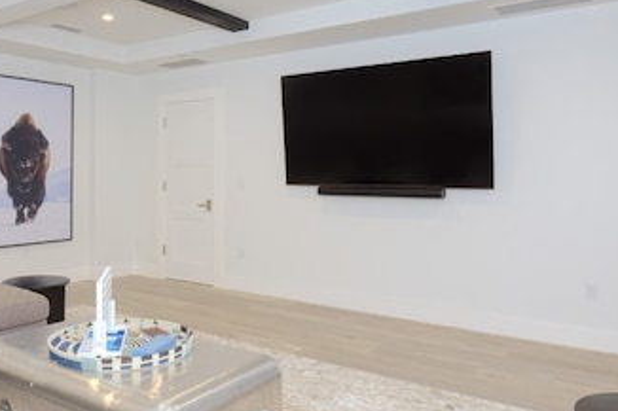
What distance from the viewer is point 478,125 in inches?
184

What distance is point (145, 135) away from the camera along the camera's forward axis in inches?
263

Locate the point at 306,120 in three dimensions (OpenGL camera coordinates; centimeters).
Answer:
(-5, 80, -538)

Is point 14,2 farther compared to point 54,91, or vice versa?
point 54,91

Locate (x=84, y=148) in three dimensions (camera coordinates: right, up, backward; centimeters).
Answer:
(-254, 64, -611)

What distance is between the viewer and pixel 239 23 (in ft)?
16.6

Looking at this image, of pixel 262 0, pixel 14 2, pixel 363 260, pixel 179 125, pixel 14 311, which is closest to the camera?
pixel 14 311

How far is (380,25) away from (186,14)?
1.56 meters

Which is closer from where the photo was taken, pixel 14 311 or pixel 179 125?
pixel 14 311

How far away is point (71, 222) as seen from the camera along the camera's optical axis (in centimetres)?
599

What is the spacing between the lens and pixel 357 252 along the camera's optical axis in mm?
5408

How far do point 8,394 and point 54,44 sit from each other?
393 centimetres

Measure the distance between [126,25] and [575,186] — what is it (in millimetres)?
3957

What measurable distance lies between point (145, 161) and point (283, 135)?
6.58 feet

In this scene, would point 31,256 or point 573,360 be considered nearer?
point 573,360

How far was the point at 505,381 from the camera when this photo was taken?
3.69 m

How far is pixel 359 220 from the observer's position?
5.41 metres

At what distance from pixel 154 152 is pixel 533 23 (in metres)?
4.14

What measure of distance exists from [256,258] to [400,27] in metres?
2.66

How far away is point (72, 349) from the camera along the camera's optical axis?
230 centimetres

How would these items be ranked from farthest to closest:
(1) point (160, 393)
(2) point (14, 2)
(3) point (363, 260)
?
(3) point (363, 260), (2) point (14, 2), (1) point (160, 393)

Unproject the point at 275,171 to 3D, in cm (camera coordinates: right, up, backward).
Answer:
(-36, 35, -583)

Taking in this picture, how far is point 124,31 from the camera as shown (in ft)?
17.3
